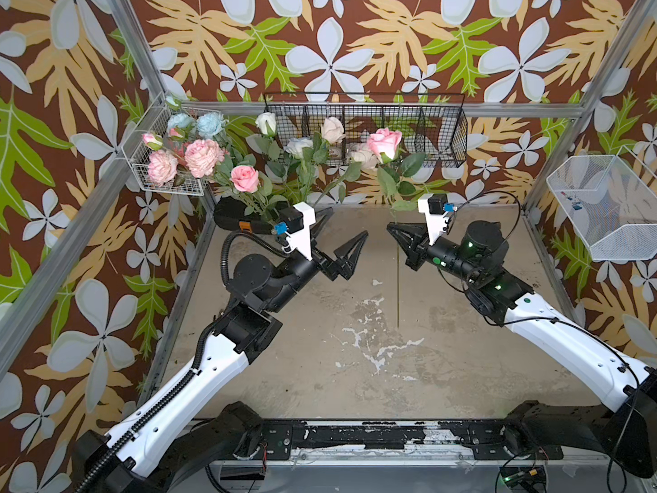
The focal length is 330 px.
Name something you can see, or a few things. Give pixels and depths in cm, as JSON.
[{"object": "black mounting rail", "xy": [268, 439], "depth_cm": 75.5}, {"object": "bluish white rose", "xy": [295, 146], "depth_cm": 81.6}, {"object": "small pink bud", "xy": [152, 141], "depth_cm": 58.4}, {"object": "large pink carnation", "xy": [202, 156], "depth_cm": 62.4}, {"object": "pink rose in vase", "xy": [246, 179], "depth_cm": 64.7}, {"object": "white mesh basket", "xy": [619, 212], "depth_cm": 83.4}]
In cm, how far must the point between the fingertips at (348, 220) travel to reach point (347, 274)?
10.3
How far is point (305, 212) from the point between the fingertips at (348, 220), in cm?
11.4
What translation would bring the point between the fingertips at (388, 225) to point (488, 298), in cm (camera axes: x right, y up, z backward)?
15.7, -12.9, 13.3
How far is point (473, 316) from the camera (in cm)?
95.8
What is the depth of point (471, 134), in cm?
103.5
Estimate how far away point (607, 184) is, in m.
0.87
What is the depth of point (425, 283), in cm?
66.1
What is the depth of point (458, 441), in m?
0.76
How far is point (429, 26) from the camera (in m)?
0.80
